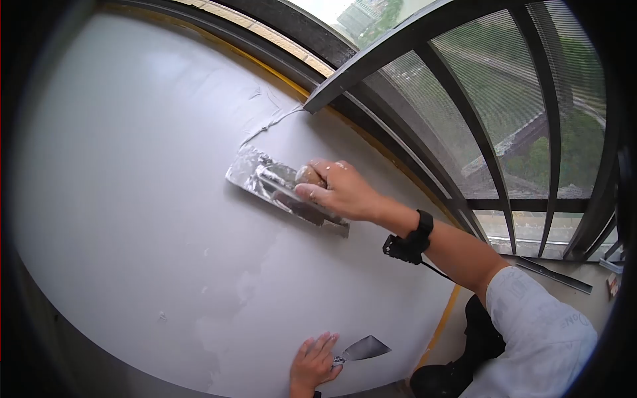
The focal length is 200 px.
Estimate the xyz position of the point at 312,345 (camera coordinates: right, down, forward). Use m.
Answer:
(-0.018, 0.327, 0.364)

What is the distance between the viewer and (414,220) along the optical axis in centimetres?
26.1

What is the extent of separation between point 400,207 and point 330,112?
0.240m

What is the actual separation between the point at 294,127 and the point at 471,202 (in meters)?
0.471

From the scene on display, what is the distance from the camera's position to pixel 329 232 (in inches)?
15.11

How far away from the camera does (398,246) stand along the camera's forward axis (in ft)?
1.008

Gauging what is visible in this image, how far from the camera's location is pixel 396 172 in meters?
0.490

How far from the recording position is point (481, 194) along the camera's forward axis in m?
0.378

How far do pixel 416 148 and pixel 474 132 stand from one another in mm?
125

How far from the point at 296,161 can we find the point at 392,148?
0.700 feet

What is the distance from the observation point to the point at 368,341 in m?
0.327

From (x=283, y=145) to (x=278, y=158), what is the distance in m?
0.026

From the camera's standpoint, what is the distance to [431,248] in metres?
0.268

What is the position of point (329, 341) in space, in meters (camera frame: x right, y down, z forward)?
(0.022, 0.331, 0.384)

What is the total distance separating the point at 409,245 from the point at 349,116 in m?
0.267

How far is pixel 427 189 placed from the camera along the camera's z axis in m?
0.507

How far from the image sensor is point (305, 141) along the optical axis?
15.02 inches

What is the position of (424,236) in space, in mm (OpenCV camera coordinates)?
(146, 55, 259)
